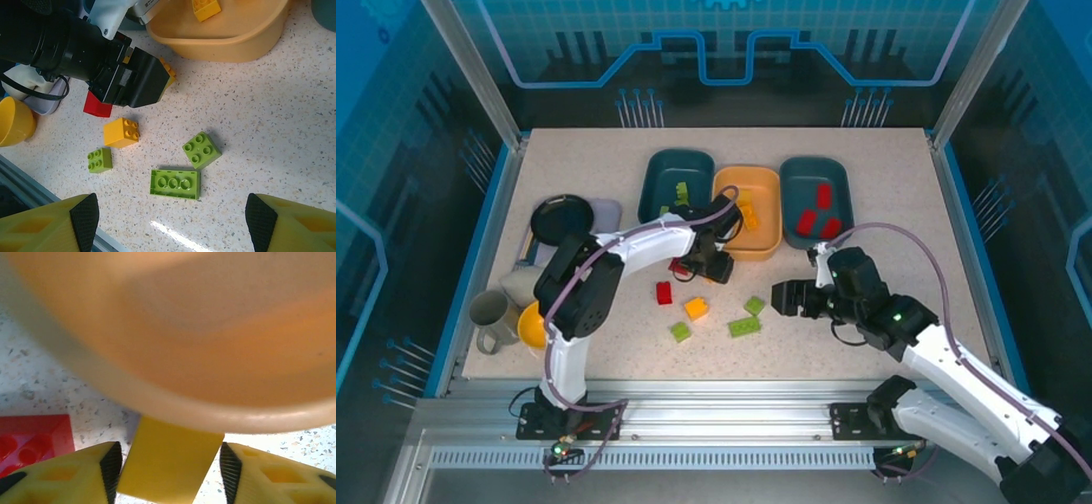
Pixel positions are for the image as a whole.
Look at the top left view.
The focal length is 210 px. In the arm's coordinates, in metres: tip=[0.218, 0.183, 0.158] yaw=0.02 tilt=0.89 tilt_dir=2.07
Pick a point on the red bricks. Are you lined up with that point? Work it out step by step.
Red bricks: at (97, 106)
Spot straight below the gripper: (242, 196)
Gap right in the image: about -0.201 m
Gap up in the image: about 0.136 m
Image right, in the arm's axes = (cos(yaw), sin(yaw)) = (cos(0.02), sin(0.02)) = (1.000, 0.020)
Image up, in the arm's axes = (-sin(yaw), cos(yaw)) = (-0.020, 1.000)
Move = gap right * image right + gap up * image up = -0.201 * (1.000, 0.020) + 0.136 * (-0.020, 1.000) = (-0.204, 0.132) m
Goal = tip + move = (0.218, 0.183) + (-0.204, 0.132) = (0.014, 0.315) m
Distance to move = sqrt((-0.204)^2 + 0.132^2) = 0.243 m
Lined up (within 0.02 m)? 0.243 >= 0.02, so no
